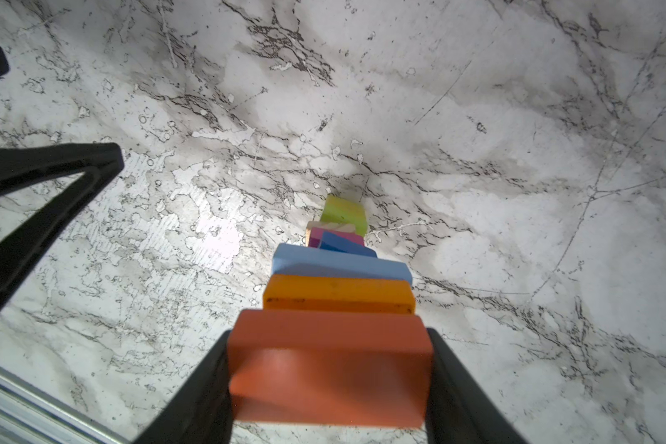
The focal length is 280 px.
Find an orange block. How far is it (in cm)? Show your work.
Location: (319, 367)
Edges: (229, 363), (430, 372)
Size in the image = √((430 - 229)² + (372 - 363)²) = 201 px
Physical size ≈ 5.8 cm
Distance = focal length · physical size / size in the image = 280 · 5.8 / 201 = 8.1 cm
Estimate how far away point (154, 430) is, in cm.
5.7
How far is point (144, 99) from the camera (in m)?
0.209
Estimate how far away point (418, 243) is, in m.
0.225
